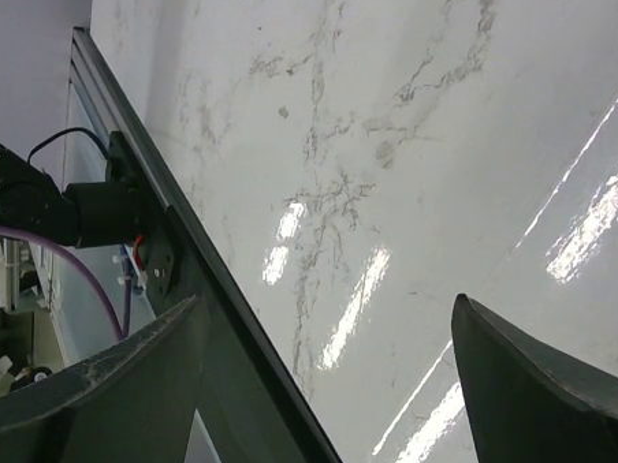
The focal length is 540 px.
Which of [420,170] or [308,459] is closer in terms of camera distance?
[420,170]

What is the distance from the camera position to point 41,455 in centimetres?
6.8

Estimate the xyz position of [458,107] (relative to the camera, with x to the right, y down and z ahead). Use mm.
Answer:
(62, -52, 220)

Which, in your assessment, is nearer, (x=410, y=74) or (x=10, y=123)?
(x=410, y=74)

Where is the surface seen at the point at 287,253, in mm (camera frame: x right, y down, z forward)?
(-13, 14, 339)

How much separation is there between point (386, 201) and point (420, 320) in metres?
0.059

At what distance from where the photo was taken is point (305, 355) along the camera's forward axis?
0.335m

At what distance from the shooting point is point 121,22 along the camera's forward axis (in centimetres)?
55.5

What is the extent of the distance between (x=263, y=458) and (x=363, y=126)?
256mm

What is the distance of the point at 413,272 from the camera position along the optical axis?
25.0 cm

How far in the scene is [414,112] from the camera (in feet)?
0.787

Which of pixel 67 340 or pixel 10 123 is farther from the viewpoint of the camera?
pixel 67 340

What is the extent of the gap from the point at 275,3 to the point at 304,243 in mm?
145

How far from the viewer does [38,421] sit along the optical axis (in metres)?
0.071

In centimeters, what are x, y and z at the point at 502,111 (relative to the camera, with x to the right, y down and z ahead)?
(7.5, -4.6, 20.3)

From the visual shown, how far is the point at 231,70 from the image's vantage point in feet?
1.233

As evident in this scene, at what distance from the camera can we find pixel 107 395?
0.286 feet

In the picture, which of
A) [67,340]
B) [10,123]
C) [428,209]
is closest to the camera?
[428,209]

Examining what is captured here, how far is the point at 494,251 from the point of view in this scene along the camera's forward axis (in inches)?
8.35

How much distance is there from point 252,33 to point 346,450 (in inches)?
10.44

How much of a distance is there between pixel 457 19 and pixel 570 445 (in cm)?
18.6

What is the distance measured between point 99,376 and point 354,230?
0.657ft

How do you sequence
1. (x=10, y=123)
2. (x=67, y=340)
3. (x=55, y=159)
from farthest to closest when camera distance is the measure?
(x=67, y=340), (x=55, y=159), (x=10, y=123)
